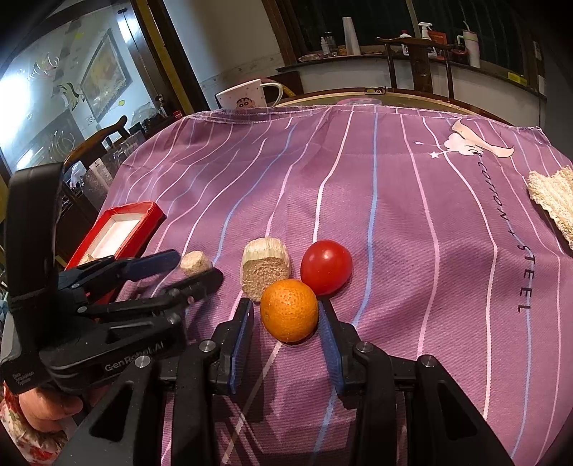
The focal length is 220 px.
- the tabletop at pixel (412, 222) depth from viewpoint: 13cm
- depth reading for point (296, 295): 11cm
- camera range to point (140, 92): 109cm
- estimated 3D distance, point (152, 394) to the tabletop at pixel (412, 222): 17cm
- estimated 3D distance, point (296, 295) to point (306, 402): 6cm
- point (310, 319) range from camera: 11cm
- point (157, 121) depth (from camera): 116cm
